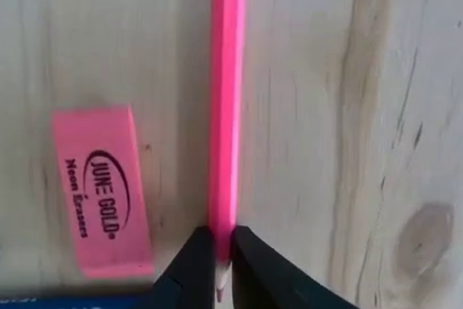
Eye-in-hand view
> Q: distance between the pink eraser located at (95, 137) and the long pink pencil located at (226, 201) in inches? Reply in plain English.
Around 1.6 inches.
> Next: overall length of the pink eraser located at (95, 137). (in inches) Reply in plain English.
Estimated 1.9 inches.
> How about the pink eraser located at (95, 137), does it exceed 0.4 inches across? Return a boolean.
true
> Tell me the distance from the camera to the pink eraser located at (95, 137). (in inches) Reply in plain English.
Maybe 3.9 inches.
